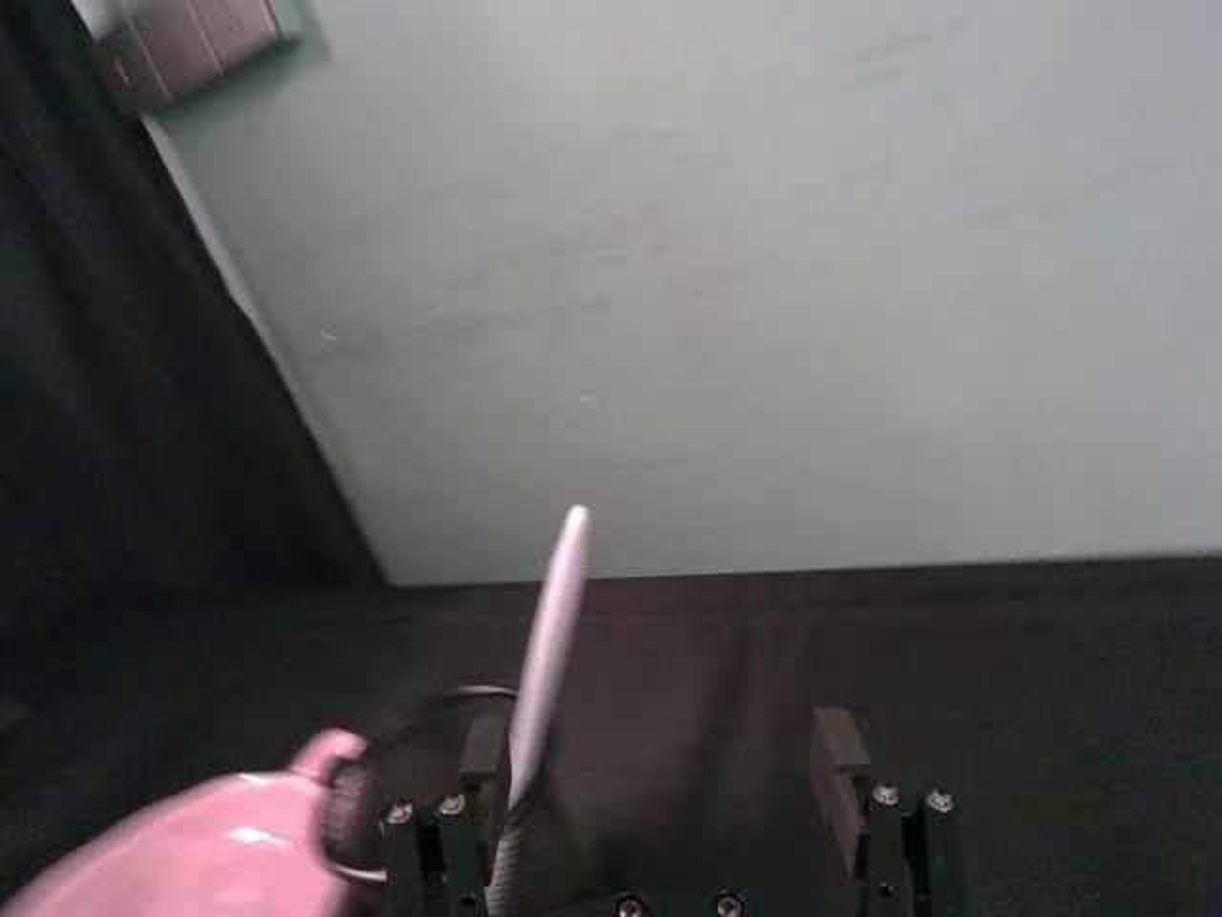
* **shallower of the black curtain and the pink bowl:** The pink bowl.
